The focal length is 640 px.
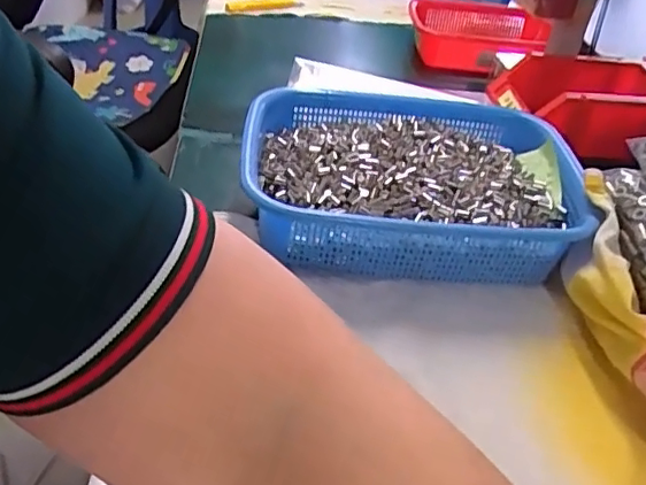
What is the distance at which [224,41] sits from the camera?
1.235 meters

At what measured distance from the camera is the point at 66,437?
0.198m

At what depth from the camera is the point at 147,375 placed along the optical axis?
173mm

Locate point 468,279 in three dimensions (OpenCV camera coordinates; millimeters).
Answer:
(119, 31, 527)

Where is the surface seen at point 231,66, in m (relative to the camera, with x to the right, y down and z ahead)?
(-0.179, -0.346, 1.260)

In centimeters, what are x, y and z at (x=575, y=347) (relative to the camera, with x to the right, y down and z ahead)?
(18.9, 7.9, 48.3)

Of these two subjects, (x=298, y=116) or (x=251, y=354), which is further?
(x=298, y=116)

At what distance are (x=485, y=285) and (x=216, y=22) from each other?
0.903 m

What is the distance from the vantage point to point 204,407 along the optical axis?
0.571ft

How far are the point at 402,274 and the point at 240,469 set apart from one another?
1.165ft

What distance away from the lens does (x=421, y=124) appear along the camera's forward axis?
615 millimetres

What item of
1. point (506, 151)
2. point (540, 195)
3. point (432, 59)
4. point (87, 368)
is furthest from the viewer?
point (432, 59)

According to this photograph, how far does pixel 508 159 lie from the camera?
0.598m

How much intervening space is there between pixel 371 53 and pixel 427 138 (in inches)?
18.15

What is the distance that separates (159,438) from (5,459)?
0.407 meters

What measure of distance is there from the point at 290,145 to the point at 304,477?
43.6 cm

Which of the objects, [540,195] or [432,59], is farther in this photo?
[432,59]

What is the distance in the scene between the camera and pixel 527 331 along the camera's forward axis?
0.497m

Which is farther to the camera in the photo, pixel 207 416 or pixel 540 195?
pixel 540 195

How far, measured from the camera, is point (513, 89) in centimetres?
73.9

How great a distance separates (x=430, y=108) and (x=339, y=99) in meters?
0.088

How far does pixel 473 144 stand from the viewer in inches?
23.93

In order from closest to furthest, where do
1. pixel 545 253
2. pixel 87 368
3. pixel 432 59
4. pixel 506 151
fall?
pixel 87 368 < pixel 545 253 < pixel 506 151 < pixel 432 59
